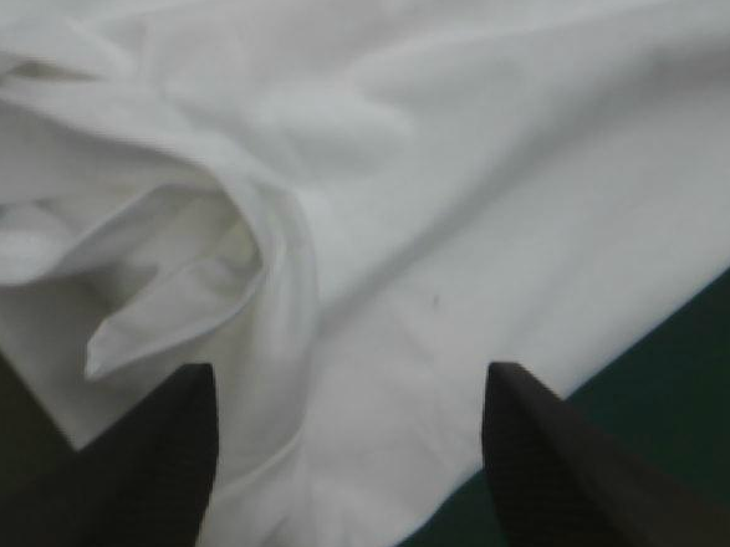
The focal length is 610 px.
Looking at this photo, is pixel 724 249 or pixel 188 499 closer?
pixel 188 499

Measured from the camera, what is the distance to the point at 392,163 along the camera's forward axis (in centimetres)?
22.0

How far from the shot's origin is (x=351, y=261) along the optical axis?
0.21 m

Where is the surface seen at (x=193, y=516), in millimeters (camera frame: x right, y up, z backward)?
(-29, -41, -106)

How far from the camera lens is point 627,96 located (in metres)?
0.24

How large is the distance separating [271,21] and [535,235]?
0.12 m

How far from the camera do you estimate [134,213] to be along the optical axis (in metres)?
0.20

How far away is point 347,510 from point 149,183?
0.14m

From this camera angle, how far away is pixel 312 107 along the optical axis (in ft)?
0.68

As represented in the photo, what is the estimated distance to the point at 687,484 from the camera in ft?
0.87

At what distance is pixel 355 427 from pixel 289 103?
0.12m

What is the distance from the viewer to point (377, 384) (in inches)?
9.00

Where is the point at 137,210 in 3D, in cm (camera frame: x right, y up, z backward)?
(-7.4, 2.1, -19.9)

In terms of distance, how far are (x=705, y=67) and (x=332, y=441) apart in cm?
20.3

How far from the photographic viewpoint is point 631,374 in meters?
0.25

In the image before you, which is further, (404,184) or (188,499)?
(404,184)

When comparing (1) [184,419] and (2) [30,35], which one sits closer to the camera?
(1) [184,419]
